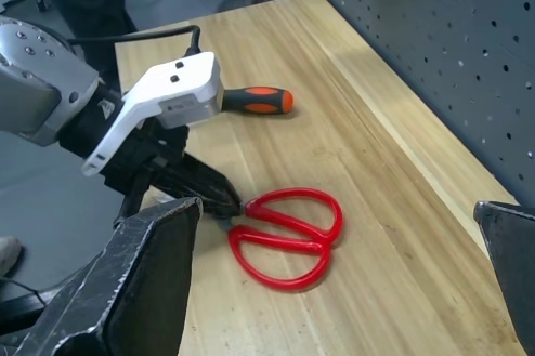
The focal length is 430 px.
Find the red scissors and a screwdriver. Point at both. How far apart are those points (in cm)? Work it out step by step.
Red scissors: at (320, 239), depth: about 31.2 cm
Screwdriver: at (250, 100), depth: about 41.8 cm
Gap in the image plane: about 13.4 cm
Depth gap = 41.8 - 31.2 = 10.6 cm
Straight-line distance = sqrt(gap in the image plane^2 + depth gap^2) = sqrt(13.4^2 + 10.6^2) = 17.1 cm
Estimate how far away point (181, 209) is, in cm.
9.2
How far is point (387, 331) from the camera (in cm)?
26.7
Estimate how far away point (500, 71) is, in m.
0.33
